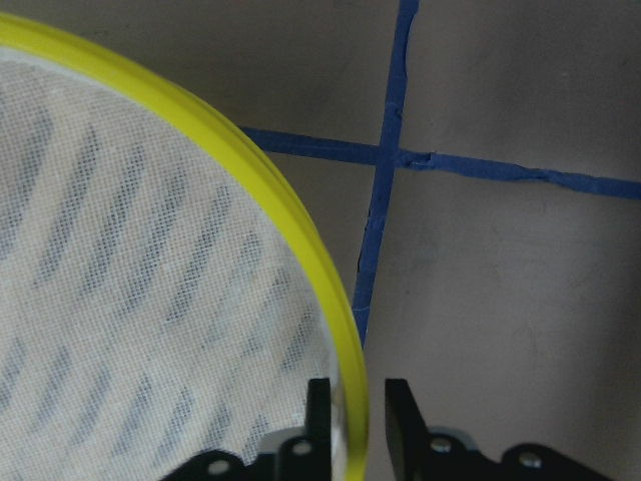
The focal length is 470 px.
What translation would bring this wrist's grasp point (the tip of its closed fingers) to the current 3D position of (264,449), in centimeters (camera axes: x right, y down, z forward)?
(-3.1, 1.1, -0.6)

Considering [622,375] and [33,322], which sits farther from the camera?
[622,375]

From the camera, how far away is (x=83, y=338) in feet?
0.492

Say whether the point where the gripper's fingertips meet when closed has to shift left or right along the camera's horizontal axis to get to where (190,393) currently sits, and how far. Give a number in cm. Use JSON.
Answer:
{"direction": "left", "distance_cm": 5.6}

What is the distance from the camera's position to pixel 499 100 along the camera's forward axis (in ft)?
0.785

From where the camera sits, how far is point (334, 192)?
23.7 cm

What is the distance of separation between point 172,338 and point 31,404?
2.02 inches

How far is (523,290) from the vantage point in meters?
0.266

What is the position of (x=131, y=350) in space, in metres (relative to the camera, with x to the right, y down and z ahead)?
(-0.063, 0.036, 0.153)

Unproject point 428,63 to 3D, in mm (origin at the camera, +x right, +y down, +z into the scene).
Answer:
(52, -87, 230)

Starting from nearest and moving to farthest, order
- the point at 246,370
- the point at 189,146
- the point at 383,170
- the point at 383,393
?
the point at 189,146 < the point at 246,370 < the point at 383,170 < the point at 383,393

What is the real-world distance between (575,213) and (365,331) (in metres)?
0.134

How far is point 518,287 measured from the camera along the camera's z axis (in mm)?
265

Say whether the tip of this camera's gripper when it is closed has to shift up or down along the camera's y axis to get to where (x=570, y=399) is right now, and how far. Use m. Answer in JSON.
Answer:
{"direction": "down", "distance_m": 0.041}

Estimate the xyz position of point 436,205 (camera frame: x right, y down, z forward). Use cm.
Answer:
(6.0, -1.8, 24.7)

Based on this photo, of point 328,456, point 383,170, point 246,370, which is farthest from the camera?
point 383,170

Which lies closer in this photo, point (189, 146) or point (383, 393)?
point (189, 146)

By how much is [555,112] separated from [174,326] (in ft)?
0.711

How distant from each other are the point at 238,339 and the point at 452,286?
0.475 feet

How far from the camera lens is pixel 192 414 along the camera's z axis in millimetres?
158

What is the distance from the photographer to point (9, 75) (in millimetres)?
123

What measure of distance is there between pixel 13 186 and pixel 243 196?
0.066m

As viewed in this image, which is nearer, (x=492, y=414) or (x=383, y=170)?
(x=383, y=170)

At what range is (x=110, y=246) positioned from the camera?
14.4cm

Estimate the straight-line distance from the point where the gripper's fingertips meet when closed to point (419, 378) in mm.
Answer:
119

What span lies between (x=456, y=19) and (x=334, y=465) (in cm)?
20.6

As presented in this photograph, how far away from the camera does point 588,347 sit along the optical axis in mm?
281
